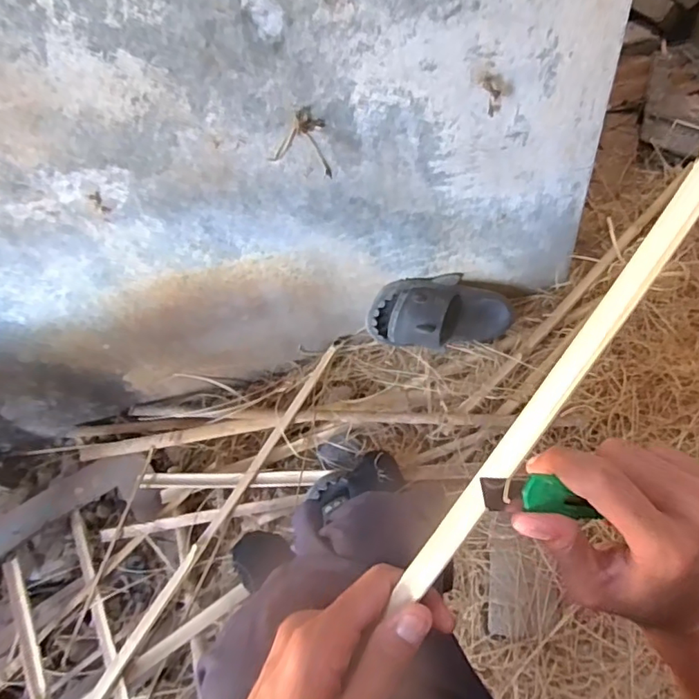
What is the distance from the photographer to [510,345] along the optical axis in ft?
3.36

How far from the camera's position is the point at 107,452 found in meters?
1.15

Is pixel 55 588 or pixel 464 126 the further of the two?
pixel 55 588

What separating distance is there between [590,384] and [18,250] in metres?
0.91

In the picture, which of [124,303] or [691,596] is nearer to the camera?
[691,596]

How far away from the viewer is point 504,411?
97.6cm

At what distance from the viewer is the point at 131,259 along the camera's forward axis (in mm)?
860

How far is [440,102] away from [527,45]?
12.8 centimetres

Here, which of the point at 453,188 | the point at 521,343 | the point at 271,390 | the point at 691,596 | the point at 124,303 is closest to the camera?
the point at 691,596

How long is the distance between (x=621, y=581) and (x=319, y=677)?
0.16 metres

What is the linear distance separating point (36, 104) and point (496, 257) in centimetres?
69.9

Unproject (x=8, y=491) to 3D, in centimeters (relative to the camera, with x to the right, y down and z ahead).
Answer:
(-64.4, 27.7, 117.9)

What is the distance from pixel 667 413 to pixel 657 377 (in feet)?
0.23

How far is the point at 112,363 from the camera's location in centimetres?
107.3

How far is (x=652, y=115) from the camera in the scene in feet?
4.04

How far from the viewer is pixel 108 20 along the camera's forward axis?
23.18 inches

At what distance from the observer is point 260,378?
3.813 ft

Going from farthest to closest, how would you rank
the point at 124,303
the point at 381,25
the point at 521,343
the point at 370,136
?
the point at 521,343
the point at 124,303
the point at 370,136
the point at 381,25

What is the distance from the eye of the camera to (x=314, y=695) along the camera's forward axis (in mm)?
254

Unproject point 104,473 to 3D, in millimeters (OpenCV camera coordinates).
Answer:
(-451, 237, 1127)

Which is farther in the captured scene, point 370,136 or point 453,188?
point 453,188

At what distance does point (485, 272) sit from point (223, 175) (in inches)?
19.77

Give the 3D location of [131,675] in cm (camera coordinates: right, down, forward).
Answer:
(-33.0, 51.1, 91.4)
